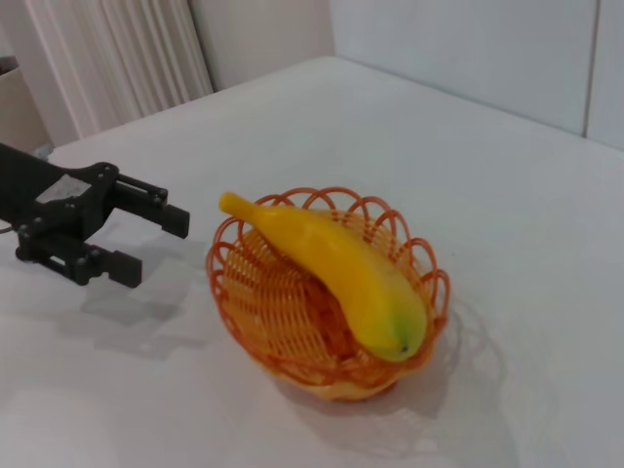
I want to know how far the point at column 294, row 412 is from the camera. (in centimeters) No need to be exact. 30 centimeters.
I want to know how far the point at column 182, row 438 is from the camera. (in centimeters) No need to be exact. 30 centimeters.
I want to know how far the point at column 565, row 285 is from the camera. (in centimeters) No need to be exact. 35 centimeters.
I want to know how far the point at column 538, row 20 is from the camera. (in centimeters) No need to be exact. 49 centimeters.
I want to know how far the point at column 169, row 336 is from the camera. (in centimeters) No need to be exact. 37 centimeters.
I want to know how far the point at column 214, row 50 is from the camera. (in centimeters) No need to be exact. 117 centimeters.
